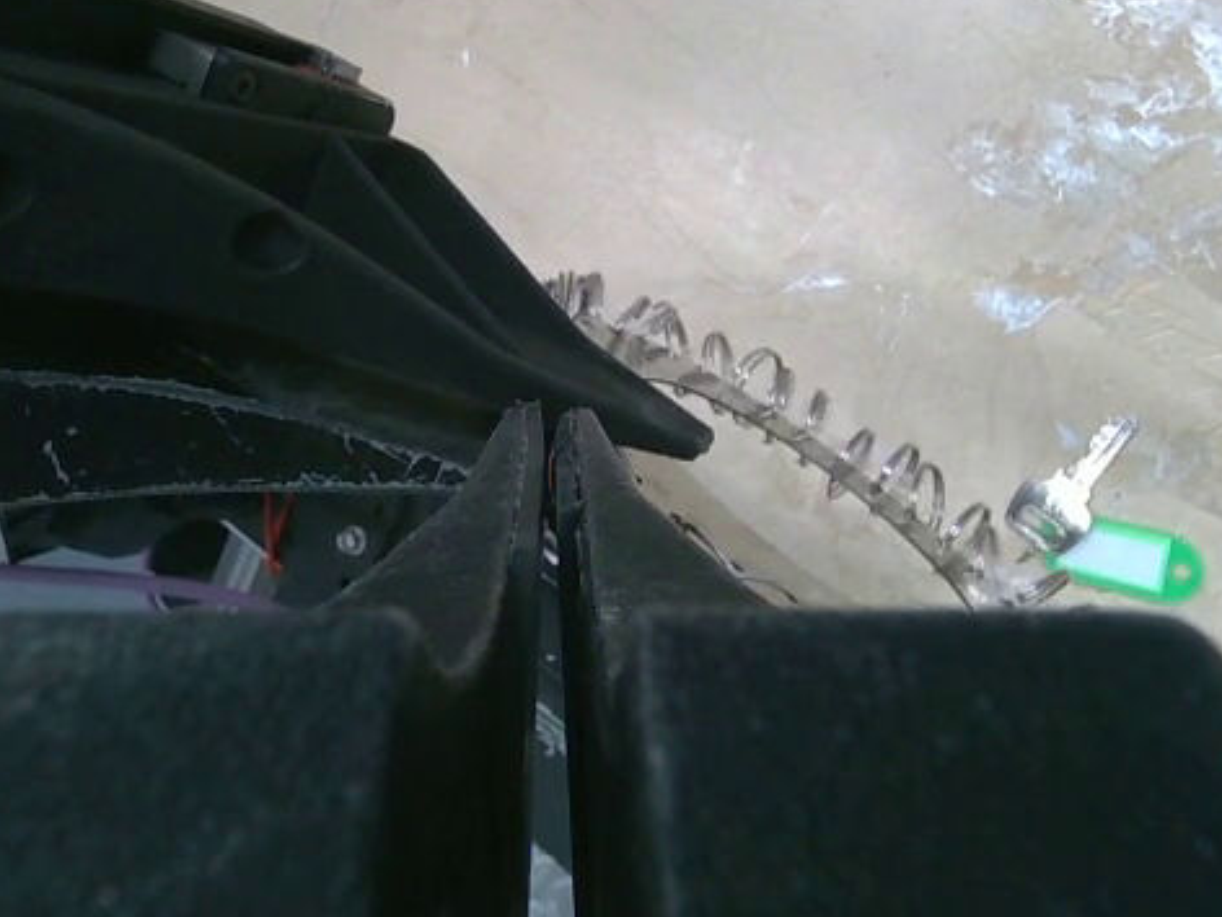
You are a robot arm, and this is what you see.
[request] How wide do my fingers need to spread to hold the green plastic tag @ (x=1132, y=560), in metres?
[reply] 0.022 m
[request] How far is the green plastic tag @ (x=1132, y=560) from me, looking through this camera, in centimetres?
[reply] 33.2 cm
